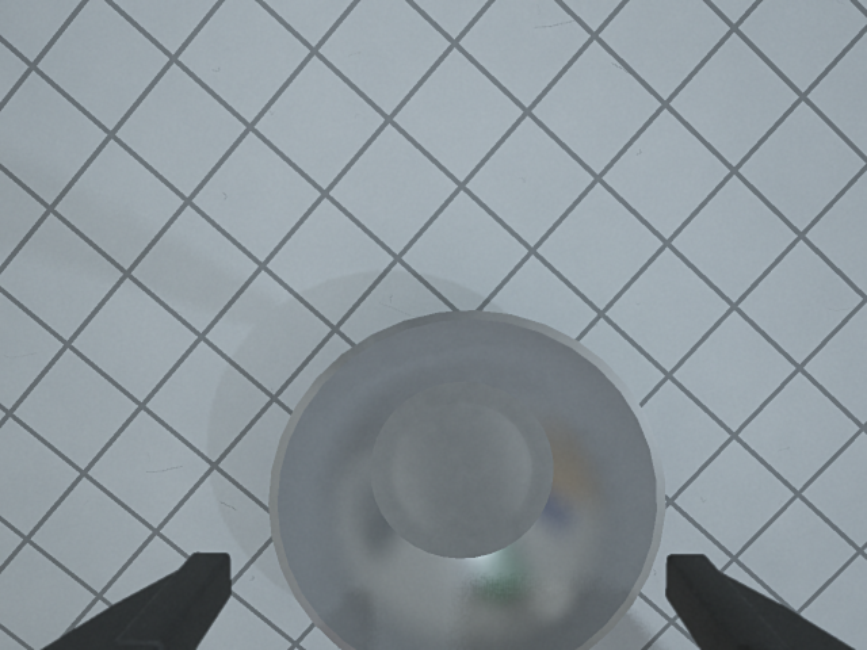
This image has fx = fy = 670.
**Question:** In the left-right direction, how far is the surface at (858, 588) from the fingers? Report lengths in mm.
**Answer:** Right 169 millimeters.

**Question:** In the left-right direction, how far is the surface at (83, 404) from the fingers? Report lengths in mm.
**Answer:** Left 142 millimeters.

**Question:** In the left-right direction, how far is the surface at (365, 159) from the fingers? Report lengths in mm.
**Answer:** Left 31 millimeters.

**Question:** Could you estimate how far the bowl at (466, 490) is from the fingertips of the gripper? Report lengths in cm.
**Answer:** ~13.9 centimeters.

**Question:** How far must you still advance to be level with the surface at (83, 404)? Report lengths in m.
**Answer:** ~0.134 meters.

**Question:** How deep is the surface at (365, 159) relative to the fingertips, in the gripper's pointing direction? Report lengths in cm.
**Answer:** ~13.4 centimeters.

